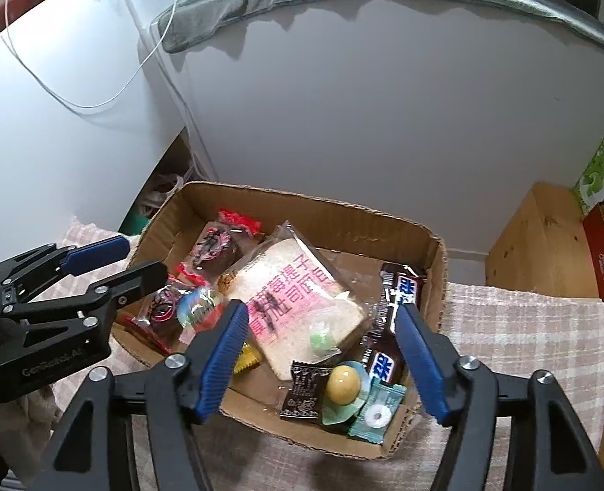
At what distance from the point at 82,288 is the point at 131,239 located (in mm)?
116

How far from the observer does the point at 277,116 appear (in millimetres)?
614

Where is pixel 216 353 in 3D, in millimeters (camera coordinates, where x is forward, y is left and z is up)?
(84, 28, -35)

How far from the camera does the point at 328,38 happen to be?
0.415 metres

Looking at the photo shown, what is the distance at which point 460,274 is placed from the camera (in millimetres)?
909

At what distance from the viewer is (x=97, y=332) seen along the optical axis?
94mm

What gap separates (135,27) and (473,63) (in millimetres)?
731

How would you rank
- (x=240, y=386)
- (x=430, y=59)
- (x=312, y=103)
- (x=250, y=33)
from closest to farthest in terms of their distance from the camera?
(x=240, y=386) < (x=430, y=59) < (x=250, y=33) < (x=312, y=103)

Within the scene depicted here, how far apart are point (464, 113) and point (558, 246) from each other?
0.381 meters

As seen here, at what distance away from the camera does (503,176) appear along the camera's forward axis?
22.16 inches

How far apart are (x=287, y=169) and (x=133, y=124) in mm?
437

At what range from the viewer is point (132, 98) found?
492 mm

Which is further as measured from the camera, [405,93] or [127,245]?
[405,93]

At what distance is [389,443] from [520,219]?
0.770 meters

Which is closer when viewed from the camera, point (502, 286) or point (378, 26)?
point (378, 26)

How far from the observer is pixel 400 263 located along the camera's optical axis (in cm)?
24.0

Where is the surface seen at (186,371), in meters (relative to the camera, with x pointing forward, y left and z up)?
(0.074, 0.035, -0.038)

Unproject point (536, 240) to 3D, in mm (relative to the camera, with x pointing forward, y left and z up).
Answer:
(519, -581, 7)

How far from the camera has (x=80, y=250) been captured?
15.1 cm

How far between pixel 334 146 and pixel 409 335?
62.6 centimetres

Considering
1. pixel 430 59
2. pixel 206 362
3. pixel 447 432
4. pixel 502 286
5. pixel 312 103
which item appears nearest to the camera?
pixel 206 362

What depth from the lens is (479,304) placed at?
214 mm

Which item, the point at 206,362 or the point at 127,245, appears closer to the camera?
the point at 206,362
